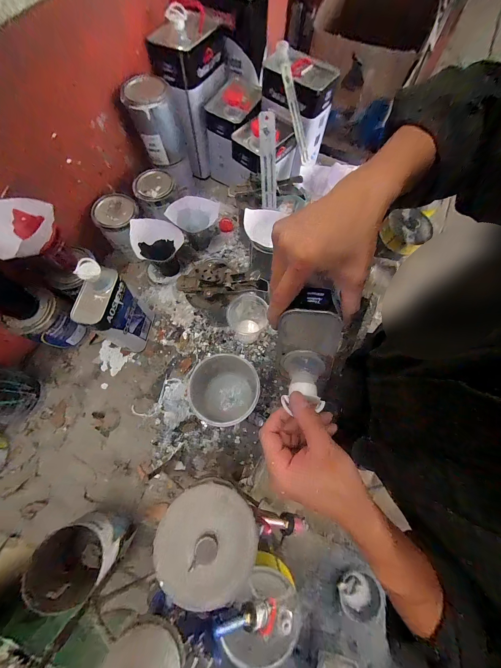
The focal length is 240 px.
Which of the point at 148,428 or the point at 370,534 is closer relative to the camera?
the point at 370,534

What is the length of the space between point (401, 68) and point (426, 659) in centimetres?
126.9

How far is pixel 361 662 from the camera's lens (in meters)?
0.97

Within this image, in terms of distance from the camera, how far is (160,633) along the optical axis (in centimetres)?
28.8

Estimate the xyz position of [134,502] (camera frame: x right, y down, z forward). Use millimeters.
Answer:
(-233, 339, 491)

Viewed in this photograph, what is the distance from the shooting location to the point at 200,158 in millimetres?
709

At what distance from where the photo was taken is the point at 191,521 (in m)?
0.25

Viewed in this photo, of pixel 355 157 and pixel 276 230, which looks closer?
pixel 276 230

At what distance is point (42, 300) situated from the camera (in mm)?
507

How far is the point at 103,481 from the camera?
508 millimetres

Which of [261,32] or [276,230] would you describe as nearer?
[276,230]

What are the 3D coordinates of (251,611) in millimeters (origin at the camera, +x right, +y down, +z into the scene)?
(2, 508, 445)

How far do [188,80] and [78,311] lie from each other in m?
0.61

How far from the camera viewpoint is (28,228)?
447 millimetres

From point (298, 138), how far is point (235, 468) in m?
0.81

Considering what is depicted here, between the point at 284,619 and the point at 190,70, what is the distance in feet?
5.13

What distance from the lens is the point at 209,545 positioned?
0.764ft

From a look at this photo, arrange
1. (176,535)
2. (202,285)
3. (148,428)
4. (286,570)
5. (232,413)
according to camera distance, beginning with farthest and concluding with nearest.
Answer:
(286,570)
(148,428)
(202,285)
(232,413)
(176,535)

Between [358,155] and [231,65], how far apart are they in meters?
0.71

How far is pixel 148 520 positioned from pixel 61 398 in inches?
13.09

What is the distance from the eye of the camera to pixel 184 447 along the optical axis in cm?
53.1

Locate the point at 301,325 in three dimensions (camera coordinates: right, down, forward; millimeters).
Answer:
(51, -8, 244)

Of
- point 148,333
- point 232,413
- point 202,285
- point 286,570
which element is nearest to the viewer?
point 232,413
